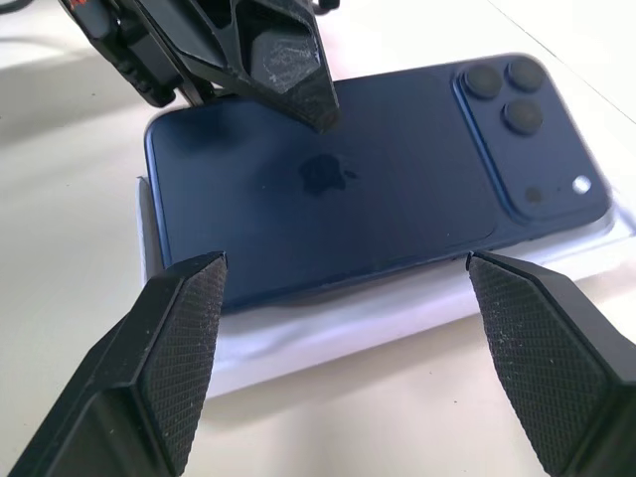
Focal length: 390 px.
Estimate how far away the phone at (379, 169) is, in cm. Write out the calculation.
Physical size: about 16.4 cm
Opposite edges: (157, 221), (574, 125)
Size in pixels = sqrt((574 - 157)^2 + (221 - 125)^2) = 428 px
Depth = focal length * physical size / size in pixels = 390 * 16.4 / 428 = 14.9 cm
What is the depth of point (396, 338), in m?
0.148
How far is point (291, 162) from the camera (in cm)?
13.7
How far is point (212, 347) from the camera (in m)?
0.085
